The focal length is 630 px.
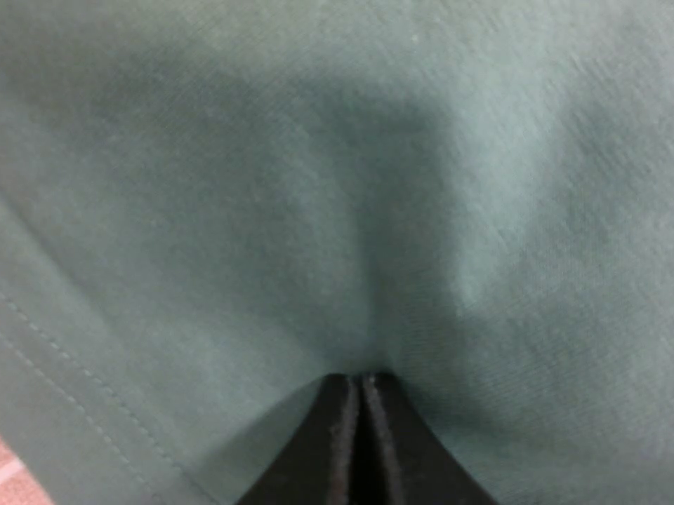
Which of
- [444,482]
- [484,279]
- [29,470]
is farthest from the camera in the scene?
[29,470]

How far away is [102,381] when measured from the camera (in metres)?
0.117

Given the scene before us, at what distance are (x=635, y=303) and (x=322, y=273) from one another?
0.049 metres

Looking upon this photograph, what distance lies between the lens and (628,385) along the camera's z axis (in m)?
0.098

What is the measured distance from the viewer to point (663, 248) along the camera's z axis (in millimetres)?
94

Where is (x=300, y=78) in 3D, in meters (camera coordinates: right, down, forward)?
(-0.005, -0.026, 0.095)

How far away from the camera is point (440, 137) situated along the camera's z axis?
0.310 feet

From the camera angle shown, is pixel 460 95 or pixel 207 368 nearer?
pixel 460 95

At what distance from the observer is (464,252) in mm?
98

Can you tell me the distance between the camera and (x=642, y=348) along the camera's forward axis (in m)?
0.097

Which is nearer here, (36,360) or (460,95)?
(460,95)

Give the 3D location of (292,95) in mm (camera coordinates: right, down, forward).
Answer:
(-7, -24, 96)

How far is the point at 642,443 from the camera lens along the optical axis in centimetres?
10.2

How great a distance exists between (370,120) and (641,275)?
47mm

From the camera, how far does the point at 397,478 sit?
79mm

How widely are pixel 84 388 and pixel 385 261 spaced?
0.061m
